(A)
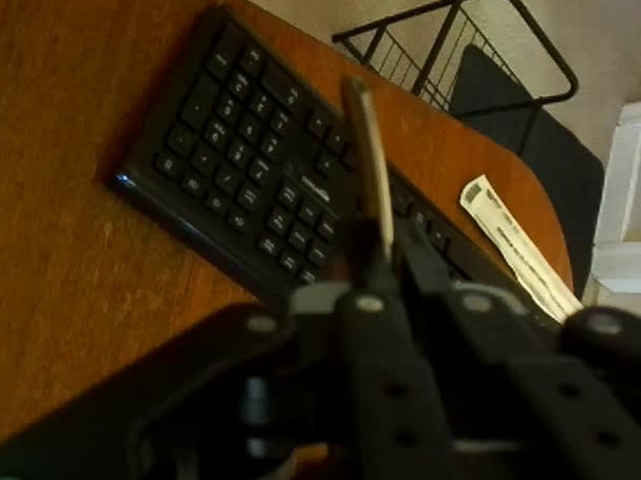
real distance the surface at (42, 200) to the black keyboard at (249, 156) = 12.7 cm
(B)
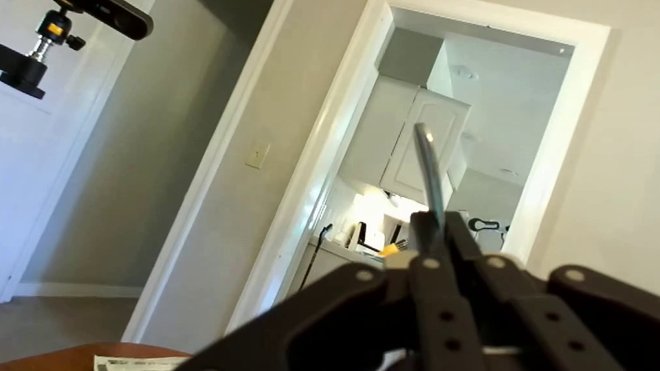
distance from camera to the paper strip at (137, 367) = 48.1 cm
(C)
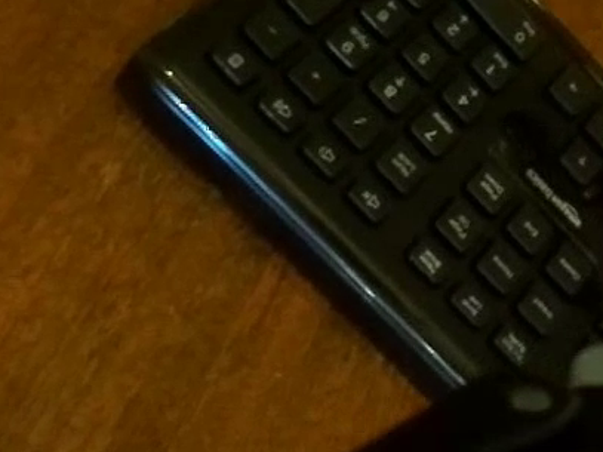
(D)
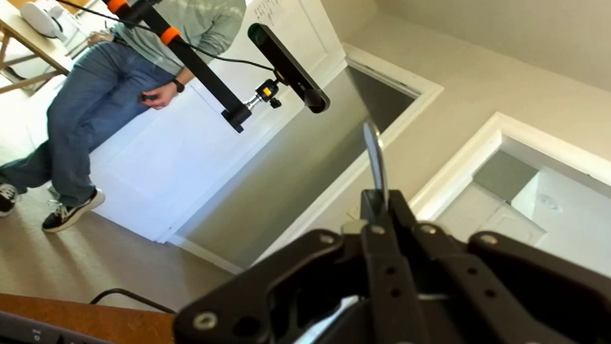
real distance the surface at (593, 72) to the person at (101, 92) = 232.8 cm
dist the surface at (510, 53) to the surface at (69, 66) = 231.8 cm
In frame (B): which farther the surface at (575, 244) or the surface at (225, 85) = the surface at (225, 85)
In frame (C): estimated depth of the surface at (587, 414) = 12.3 cm
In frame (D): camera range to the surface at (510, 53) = 205.2 cm
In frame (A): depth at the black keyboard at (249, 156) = 46.1 cm
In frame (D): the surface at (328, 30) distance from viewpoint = 248.7 cm
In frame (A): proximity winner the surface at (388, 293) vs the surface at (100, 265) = the surface at (388, 293)
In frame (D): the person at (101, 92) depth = 168.9 cm
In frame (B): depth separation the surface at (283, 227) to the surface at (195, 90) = 112.0 cm
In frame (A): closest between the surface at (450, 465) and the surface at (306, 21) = the surface at (450, 465)
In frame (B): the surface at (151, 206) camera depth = 323.3 cm
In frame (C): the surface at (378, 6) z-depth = 35.8 cm
